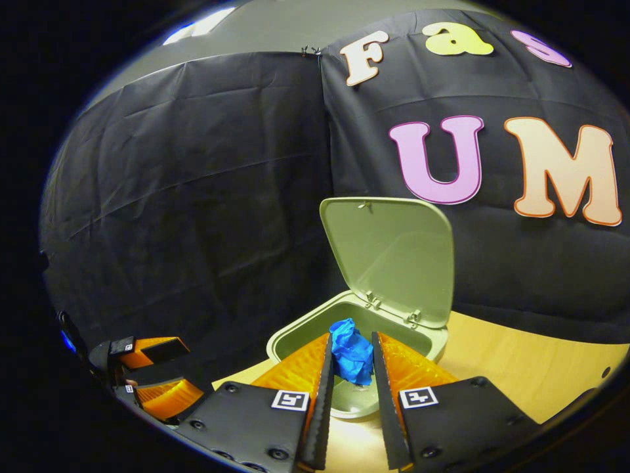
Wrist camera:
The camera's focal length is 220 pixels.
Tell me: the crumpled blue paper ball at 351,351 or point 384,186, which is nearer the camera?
the crumpled blue paper ball at 351,351

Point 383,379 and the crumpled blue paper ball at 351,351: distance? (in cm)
3.8 cm

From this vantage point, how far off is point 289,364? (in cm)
9.6 cm

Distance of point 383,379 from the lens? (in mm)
73 mm

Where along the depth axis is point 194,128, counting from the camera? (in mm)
625 mm

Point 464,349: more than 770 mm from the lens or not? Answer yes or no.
no

